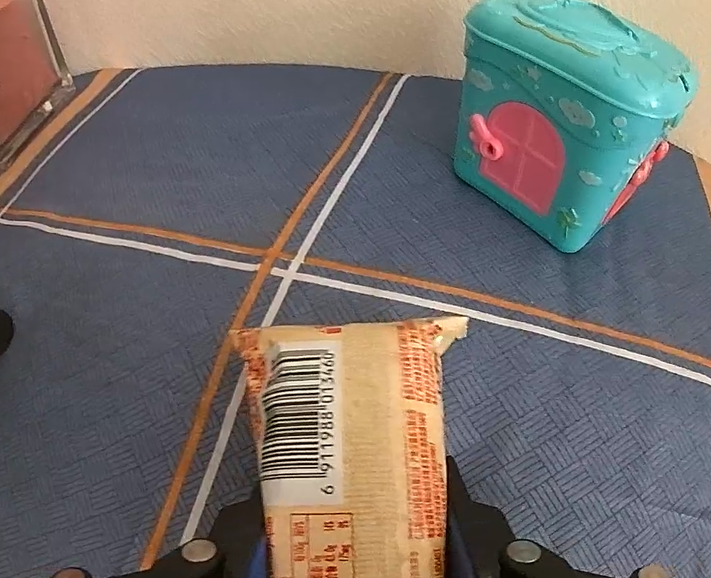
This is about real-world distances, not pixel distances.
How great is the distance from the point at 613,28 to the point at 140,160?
226mm

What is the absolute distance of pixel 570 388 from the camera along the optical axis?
13.2 centimetres

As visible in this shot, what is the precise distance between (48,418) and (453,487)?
14.1cm

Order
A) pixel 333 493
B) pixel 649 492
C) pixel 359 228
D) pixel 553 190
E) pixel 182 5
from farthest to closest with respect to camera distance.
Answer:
pixel 182 5, pixel 359 228, pixel 553 190, pixel 649 492, pixel 333 493

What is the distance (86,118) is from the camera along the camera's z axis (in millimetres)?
254

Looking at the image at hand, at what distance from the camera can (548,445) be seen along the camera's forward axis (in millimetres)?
122

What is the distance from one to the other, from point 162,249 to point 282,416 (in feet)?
0.357

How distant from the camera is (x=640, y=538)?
10.1cm

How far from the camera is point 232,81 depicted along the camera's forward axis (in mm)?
257

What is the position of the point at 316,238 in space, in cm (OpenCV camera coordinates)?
(-1.5, -1.9, 17.1)

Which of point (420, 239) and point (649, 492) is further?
point (420, 239)

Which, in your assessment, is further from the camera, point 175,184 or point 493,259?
point 175,184

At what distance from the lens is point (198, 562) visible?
0.221ft

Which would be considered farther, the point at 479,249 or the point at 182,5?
the point at 182,5

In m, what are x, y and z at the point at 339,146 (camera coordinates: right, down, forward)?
(-0.008, -0.069, 0.207)

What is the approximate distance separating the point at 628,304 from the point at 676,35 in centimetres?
16.9

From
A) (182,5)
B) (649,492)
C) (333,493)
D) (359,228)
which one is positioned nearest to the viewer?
(333,493)

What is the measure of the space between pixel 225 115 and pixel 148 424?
0.174 meters

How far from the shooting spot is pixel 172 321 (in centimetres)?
15.1

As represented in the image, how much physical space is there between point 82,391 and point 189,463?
0.053m

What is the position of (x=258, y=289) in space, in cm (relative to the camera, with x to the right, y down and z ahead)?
(-3.5, 0.0, 15.8)

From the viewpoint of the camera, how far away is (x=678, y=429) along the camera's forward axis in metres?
0.121

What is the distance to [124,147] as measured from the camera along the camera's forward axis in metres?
0.223
